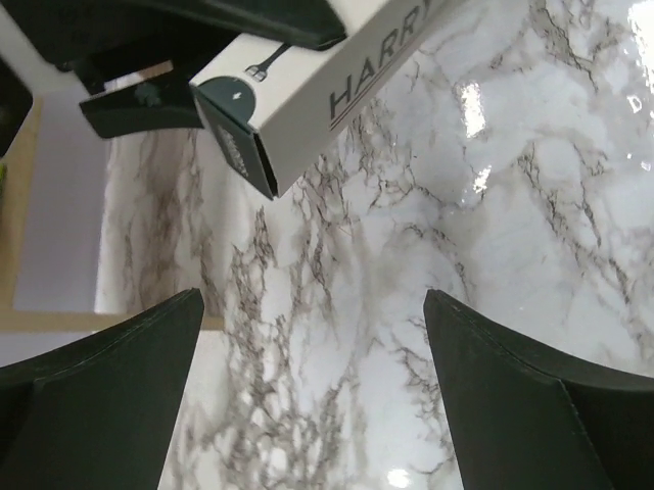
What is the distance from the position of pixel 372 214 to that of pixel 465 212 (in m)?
0.084

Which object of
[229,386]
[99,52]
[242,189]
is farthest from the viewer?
[242,189]

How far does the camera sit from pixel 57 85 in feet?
0.638

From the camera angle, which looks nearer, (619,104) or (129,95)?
(129,95)

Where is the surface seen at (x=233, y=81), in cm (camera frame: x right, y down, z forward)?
(-3.3, -5.8, 13.6)

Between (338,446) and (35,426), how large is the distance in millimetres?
322

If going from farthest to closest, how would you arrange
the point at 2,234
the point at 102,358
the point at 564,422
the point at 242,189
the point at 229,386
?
the point at 242,189, the point at 229,386, the point at 2,234, the point at 102,358, the point at 564,422

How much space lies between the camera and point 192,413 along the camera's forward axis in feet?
1.476

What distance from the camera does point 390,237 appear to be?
35.4cm

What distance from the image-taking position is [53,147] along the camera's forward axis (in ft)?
1.912

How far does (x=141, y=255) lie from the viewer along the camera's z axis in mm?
548

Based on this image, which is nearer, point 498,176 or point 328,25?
point 328,25

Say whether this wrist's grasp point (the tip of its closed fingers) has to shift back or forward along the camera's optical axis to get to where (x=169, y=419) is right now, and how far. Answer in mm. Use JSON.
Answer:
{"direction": "back", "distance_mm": 28}

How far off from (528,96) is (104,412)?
34.0 centimetres

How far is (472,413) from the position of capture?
10.5 centimetres

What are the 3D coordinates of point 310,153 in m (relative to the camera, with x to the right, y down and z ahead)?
(-0.008, -0.042, 0.173)

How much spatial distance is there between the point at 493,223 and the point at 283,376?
23.9 centimetres

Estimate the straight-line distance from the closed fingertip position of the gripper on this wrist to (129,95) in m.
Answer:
0.142

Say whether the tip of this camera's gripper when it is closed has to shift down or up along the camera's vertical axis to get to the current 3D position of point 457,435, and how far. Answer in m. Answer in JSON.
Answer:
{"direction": "down", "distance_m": 0.036}

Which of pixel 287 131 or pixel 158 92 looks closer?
pixel 287 131

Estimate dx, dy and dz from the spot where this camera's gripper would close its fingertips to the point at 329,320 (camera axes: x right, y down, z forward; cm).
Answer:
(0.6, 4.7, 22.5)

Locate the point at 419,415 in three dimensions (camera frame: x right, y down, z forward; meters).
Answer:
(0.071, 0.132, 0.316)

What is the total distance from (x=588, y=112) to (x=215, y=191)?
0.385 meters

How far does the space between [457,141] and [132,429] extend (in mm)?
314

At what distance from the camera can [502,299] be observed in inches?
11.71

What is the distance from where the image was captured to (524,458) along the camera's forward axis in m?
0.077

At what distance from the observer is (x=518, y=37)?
0.320 meters
